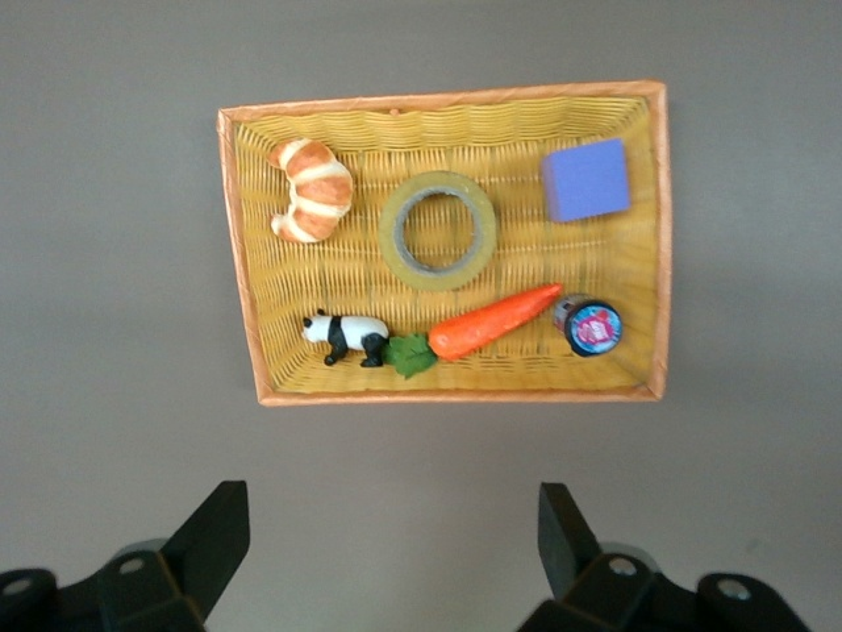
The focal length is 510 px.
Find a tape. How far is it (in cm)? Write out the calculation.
Position in the image: (419, 275)
Opposite edges: (438, 171), (438, 290)
Span in the image = 290 - 171 = 119 px
Actual span: about 10.8 cm
Depth = focal length * actual span / span in the image = 510 * 10.8 / 119 = 46.3 cm
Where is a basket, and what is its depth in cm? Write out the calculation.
Position in the image: (492, 137)
Opposite edges: (234, 258), (670, 239)
Span in the image = sqrt((670 - 234)^2 + (258 - 239)^2) = 436 px
Actual span: about 39.6 cm
Depth = focal length * actual span / span in the image = 510 * 39.6 / 436 = 46.3 cm
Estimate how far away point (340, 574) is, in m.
0.608
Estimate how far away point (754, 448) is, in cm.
54.1
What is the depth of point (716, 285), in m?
0.512
